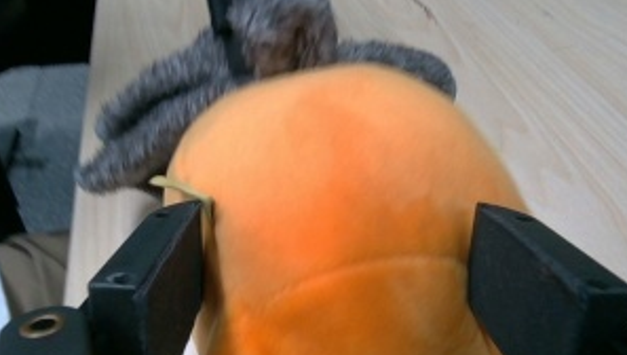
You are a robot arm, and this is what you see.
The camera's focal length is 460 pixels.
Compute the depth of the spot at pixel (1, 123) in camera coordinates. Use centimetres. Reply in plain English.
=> Seen from the camera, the spot at pixel (1, 123) lies at a depth of 136.1 centimetres.
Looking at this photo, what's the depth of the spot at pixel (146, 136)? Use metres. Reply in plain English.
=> The spot at pixel (146, 136) has a depth from the camera of 0.172 metres.
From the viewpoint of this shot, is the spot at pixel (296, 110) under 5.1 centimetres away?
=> No
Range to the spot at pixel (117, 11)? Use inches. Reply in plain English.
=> The spot at pixel (117, 11) is at a depth of 15.9 inches.
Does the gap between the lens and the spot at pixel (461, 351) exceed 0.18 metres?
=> No
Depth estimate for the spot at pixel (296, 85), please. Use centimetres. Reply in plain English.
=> The spot at pixel (296, 85) lies at roughly 12.7 centimetres from the camera.
